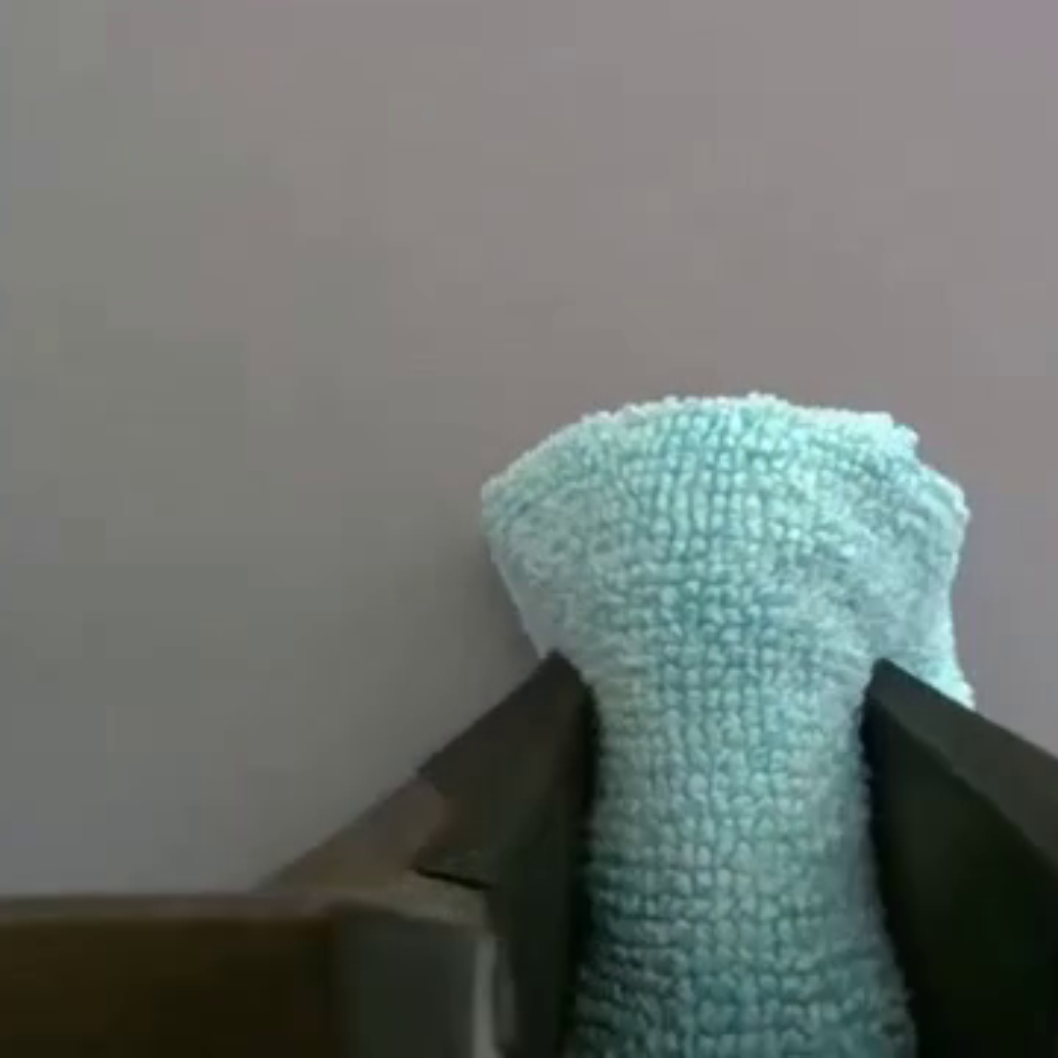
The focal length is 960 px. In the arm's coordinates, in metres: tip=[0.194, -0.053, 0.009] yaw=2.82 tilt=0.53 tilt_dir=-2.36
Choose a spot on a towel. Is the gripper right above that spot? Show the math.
Towel: at (733, 692)
Where the gripper would land: (719, 703)
Offset right in the picture ≈ -0.005 m
Offset up in the picture ≈ 0.003 m
Picture right, in the arm's axes = (cos(yaw), sin(yaw)) = (cos(2.82), sin(2.82)) = (-0.949, 0.316)
Picture up, in the arm's axes = (-sin(yaw), cos(yaw)) = (-0.316, -0.949)
Move = offset right × picture right + offset up × picture up = -0.005 × (-0.949, 0.316) + 0.003 × (-0.316, -0.949) = (0.004, -0.004) m
Target = tip + move = (0.194, -0.053) + (0.004, -0.004) = (0.198, -0.057) m
Distance to move = √(0.004² + (-0.004)²) = 0.006 m
Lined up (within 0.02 m)? 0.006 < 0.02, so yes
